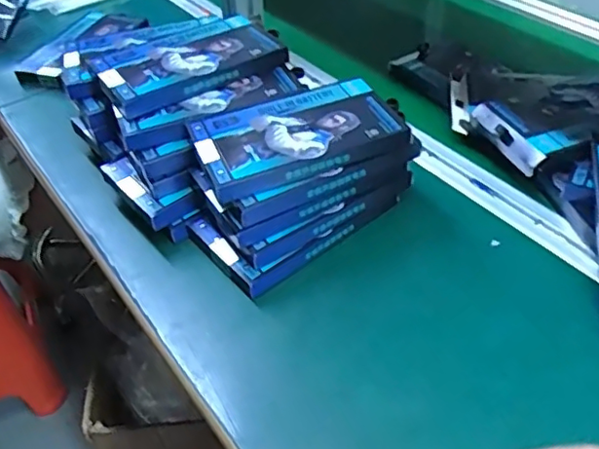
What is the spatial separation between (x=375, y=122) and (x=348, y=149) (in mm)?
45

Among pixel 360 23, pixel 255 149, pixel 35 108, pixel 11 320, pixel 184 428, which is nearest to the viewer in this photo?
pixel 255 149

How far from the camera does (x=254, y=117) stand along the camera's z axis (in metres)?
0.50

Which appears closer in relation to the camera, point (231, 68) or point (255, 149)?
point (255, 149)

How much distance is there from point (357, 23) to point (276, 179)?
0.99m

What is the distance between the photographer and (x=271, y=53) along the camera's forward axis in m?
0.55

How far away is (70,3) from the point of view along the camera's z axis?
0.88 m

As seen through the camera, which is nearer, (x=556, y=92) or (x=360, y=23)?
(x=556, y=92)

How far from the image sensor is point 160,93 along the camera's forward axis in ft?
1.68

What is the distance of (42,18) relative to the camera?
88.2 centimetres

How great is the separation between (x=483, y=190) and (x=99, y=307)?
623 mm

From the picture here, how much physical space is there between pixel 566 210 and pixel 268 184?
0.26 metres

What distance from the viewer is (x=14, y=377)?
1.13m

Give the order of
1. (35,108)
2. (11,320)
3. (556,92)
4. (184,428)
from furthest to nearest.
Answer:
(11,320) > (184,428) > (35,108) > (556,92)

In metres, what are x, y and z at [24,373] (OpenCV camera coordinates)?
(-0.521, 0.282, 1.147)

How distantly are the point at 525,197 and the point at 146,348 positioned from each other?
1.950 feet

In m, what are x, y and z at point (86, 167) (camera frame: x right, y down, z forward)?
(-0.218, -0.059, 0.614)

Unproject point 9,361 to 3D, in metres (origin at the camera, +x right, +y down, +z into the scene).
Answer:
(-0.542, 0.256, 1.130)

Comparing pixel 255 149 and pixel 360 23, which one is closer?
pixel 255 149

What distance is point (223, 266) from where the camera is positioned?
48.6 centimetres

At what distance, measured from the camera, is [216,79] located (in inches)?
20.84

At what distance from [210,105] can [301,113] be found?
0.261 feet

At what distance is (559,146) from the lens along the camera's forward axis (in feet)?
1.65
